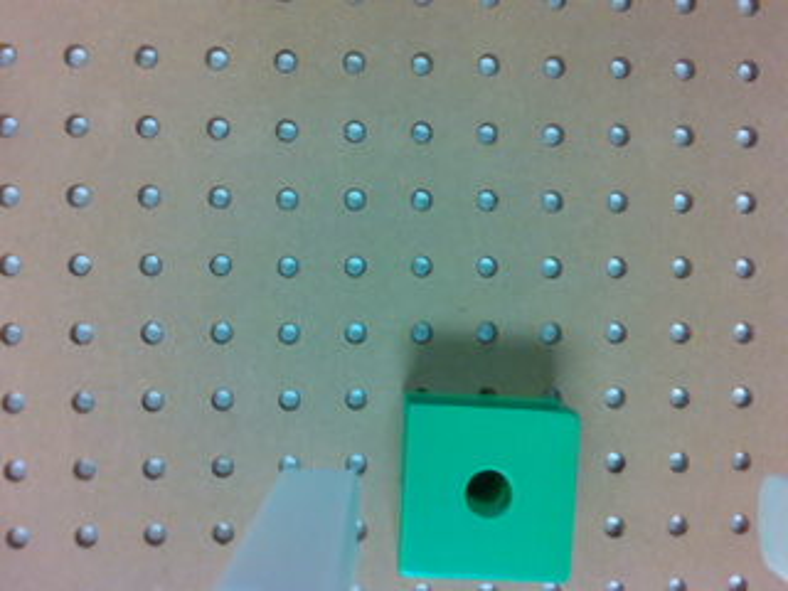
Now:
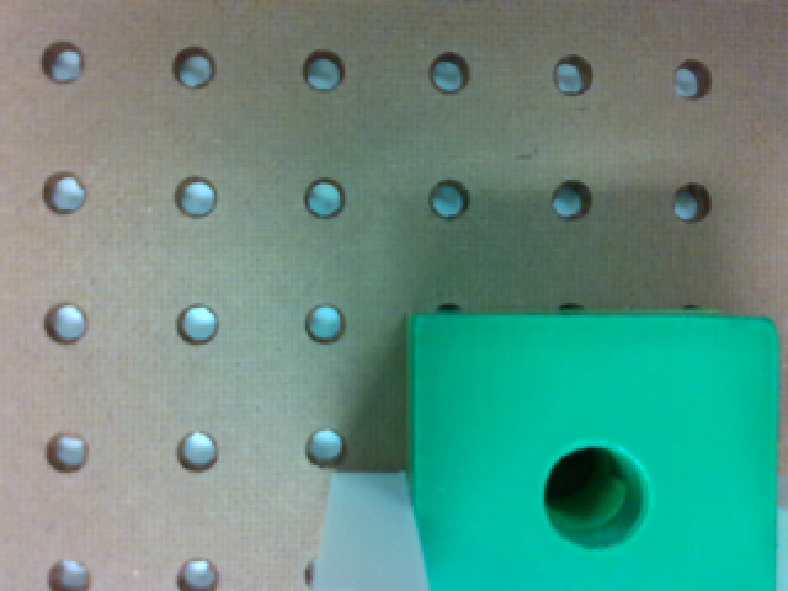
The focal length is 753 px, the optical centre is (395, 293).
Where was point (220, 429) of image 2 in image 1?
[301, 455]
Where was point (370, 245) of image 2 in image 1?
[379, 357]
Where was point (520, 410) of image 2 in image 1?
[451, 450]
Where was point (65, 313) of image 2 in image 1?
[221, 393]
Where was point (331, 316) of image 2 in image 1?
[359, 394]
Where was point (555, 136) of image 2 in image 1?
[478, 299]
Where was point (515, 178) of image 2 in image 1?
[457, 321]
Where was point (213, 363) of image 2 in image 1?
[297, 420]
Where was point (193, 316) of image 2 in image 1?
[286, 394]
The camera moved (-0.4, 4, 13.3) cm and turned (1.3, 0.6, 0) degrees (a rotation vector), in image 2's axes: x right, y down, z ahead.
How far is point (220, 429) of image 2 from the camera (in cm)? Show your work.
Match in image 1: (301, 455)
Lens distortion: small
Corrected for the turn = (301, 455) rotated by (-1.3, -0.6, 0) degrees = (292, 473)
Shift in x = 292 − 220 = 72 px
Pixels from centre = 292 − 395 = -103 px
Depth = (focal length × move right − pixels from centre × move ahead) ÷ shift = (753 × (-0.4) − (-103) × 13.3) ÷ 72 = (-301.2 − (-1369.9)) ÷ 72 = 1068.7 ÷ 72 = 14.8 cm
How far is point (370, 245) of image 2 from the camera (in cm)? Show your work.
Match in image 1: (379, 357)
Lens distortion: small
Corrected for the turn = (379, 357) rotated by (-1.3, -0.6, 0) degrees = (371, 374)
Shift in y = 374 − 245 = 129 px
Pixels from centre = 374 − 293 = 81 px
Depth = (focal length × move down − pixels from centre × move ahead) ÷ shift = (753 × 4 − 81 × 13.3) ÷ 129 = (3012 − 1077.3) ÷ 129 = 1934.7 ÷ 129 = 15.0 cm
